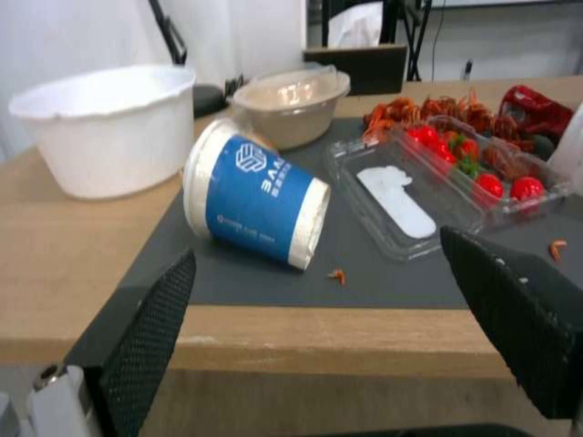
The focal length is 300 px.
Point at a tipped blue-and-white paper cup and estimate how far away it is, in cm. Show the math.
Position in the image: (257, 193)
Opposite edges: (184, 167), (326, 213)
Apparent size = sqrt((326 - 184)^2 + (213 - 167)^2) = 149 px
Actual size: about 13.5 cm
Depth = focal length * actual size / apparent size = 300 * 13.5 / 149 = 27.2 cm
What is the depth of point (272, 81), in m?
0.469
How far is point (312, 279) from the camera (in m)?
0.260
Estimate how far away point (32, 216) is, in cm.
36.8
